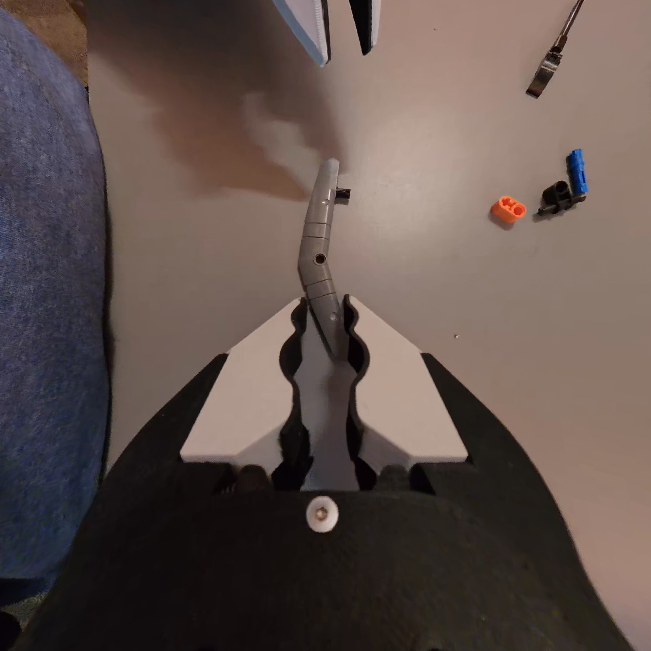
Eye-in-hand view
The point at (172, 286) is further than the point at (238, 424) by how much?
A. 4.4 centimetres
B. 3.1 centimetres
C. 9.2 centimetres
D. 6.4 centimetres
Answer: C.
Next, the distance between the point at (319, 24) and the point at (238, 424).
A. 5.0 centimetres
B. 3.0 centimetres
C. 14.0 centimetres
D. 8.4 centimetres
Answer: C.
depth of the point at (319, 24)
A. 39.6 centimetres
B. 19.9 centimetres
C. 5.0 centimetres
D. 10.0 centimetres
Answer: D.
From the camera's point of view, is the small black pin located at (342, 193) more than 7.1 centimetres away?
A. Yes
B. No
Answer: A.
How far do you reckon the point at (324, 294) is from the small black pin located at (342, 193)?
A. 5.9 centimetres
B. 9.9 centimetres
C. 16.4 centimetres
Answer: A.
